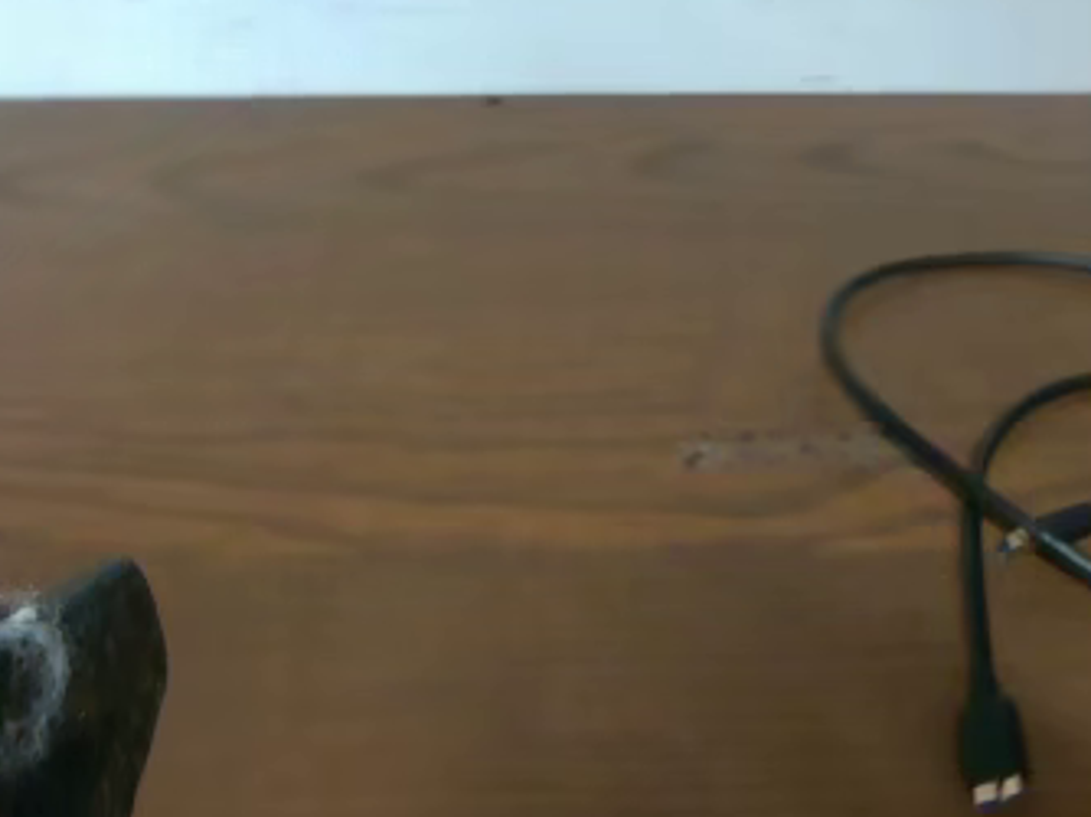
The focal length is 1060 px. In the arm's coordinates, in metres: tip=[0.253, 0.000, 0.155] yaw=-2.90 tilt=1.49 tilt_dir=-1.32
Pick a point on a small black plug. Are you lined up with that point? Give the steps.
Small black plug: at (991, 730)
Going straight down, the gripper lands: below the image
Gap right in the image ≈ 0.082 m
Gap up in the image ≈ 0.112 m
Image right, in the arm's axes = (cos(yaw), sin(yaw)) = (cos(-2.90), sin(-2.90)) = (-0.971, -0.239)
Image up, in the arm's axes = (-sin(yaw), cos(yaw)) = (0.239, -0.971)
Move = gap right × image right + gap up × image up = 0.082 × (-0.971, -0.239) + 0.112 × (0.239, -0.971) = (-0.053, -0.128) m
New position = tip + move = (0.253, 0.000) + (-0.053, -0.128) = (0.200, -0.128) m
Distance to move = √((-0.053)² + (-0.128)²) = 0.139 m
Lined up (within 0.02 m)? 0.139 ≥ 0.02, so no
